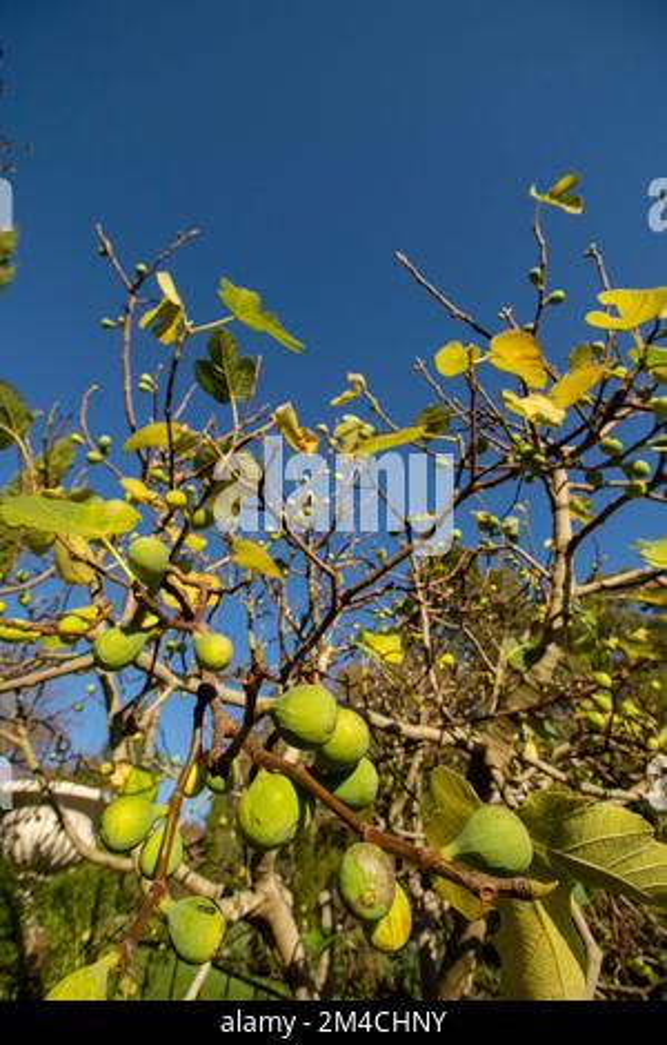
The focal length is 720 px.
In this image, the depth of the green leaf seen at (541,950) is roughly 46 centimetres.
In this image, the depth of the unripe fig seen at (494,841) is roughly 41 centimetres.
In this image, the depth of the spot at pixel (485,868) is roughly 41 centimetres.
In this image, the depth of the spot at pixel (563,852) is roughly 42 centimetres.
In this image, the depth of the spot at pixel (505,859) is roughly 41 centimetres.
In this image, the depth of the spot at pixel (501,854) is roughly 41 centimetres.
